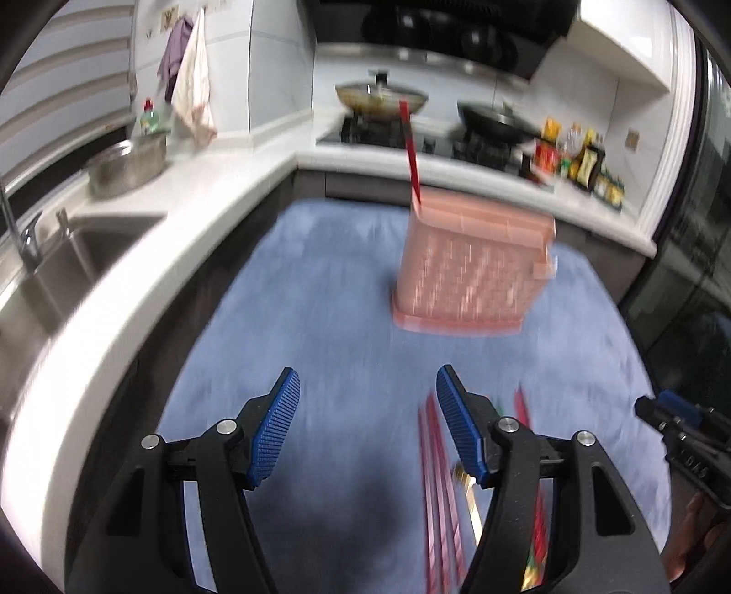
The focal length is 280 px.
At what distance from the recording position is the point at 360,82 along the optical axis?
2.449 ft

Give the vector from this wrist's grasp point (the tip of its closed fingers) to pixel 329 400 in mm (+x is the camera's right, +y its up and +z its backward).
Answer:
(-36, -68, -134)

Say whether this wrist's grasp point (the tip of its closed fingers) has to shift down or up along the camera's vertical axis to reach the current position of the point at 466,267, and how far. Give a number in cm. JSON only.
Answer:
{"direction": "up", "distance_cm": 6.5}

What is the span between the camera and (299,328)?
32.4 cm

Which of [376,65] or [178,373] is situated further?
[376,65]

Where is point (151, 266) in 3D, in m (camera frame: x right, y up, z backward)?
(-0.278, 0.039, -0.285)

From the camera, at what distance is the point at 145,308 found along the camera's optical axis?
0.827 feet

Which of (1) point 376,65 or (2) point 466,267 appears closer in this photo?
(2) point 466,267

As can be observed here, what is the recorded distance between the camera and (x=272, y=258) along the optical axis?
16.16 inches

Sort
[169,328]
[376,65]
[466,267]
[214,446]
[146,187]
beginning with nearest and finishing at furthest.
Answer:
[214,446]
[466,267]
[169,328]
[146,187]
[376,65]

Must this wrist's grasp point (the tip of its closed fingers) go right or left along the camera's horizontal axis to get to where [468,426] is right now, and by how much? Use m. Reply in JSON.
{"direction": "right", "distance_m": 0.033}

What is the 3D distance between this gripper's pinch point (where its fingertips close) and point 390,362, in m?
0.179

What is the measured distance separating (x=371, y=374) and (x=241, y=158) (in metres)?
0.627

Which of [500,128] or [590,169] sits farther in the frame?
[590,169]

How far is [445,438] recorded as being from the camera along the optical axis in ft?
0.793

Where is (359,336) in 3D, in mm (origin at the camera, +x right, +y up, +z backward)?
(-8, -47, -325)

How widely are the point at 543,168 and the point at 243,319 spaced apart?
122.4 cm

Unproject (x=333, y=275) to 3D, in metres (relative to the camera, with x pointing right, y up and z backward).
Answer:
(-0.047, 0.030, -0.395)

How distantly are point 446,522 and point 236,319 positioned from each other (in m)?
0.322

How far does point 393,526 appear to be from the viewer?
0.180 m

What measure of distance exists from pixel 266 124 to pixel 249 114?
0.118 metres

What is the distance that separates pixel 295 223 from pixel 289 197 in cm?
29.4

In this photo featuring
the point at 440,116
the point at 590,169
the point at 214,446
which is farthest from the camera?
the point at 440,116

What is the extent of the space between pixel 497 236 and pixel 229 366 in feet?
1.012

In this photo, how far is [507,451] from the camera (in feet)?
0.209

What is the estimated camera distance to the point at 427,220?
0.245 metres

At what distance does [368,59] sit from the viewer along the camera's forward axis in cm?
86.6
